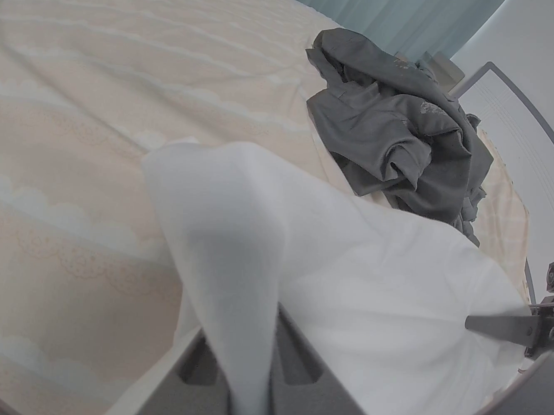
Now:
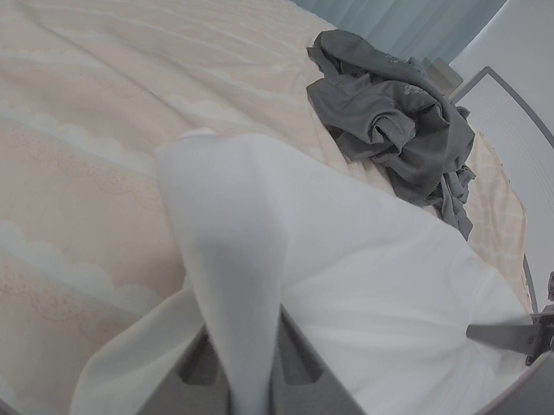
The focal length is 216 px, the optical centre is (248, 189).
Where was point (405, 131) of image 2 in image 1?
[421, 161]
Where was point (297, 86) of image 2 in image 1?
[296, 103]
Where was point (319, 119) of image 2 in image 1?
[322, 143]
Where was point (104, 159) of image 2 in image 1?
[62, 243]
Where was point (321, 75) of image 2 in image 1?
[323, 84]
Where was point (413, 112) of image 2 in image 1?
[430, 135]
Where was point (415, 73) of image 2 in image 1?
[428, 84]
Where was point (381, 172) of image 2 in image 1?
[390, 200]
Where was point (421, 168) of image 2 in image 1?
[437, 205]
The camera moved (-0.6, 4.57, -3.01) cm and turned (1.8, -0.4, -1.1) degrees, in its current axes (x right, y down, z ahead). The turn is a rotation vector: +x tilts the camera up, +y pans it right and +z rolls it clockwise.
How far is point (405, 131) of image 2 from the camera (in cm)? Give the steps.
In image 1: (421, 161)
Lens distortion: too large to triangulate
Estimated depth ~ 20.1 cm
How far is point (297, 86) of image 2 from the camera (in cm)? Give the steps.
In image 1: (296, 103)
Lens distortion: too large to triangulate
Estimated depth ~ 27.4 cm
